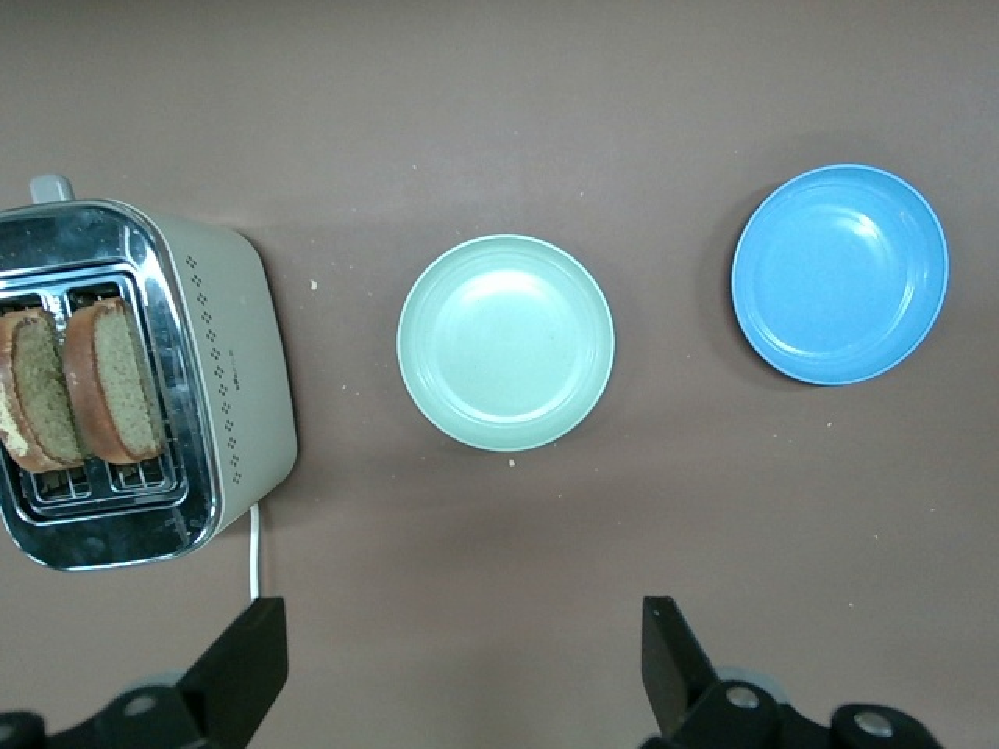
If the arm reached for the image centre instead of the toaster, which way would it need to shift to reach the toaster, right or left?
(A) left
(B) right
A
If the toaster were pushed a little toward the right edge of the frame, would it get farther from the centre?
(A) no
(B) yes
A
